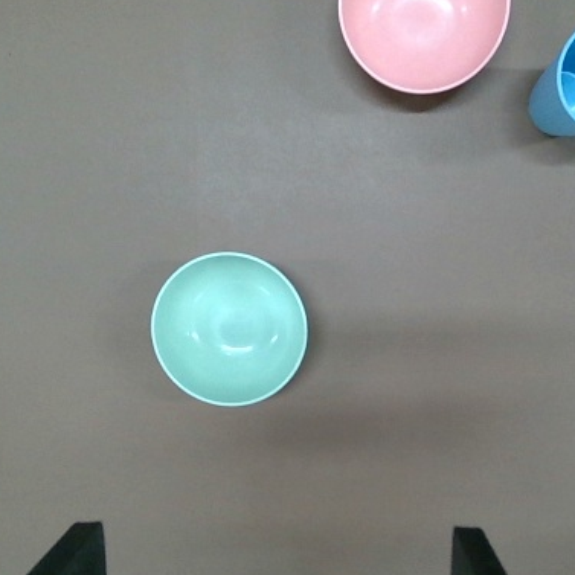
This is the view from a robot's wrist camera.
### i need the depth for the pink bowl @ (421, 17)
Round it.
50 cm

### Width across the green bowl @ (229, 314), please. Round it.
13 cm

